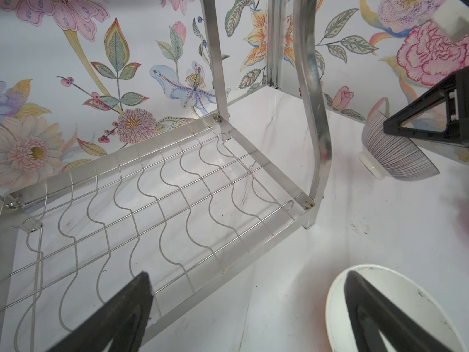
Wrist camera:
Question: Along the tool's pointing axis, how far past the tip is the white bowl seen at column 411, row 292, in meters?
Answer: 0.069 m

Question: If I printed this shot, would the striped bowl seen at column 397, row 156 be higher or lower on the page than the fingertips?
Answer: Higher

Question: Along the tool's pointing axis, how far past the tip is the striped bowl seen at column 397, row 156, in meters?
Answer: 0.170 m

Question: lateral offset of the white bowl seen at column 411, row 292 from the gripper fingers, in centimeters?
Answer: Right 17.4 cm

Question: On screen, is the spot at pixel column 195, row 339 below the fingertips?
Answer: Yes

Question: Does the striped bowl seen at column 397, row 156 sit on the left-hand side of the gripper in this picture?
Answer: No

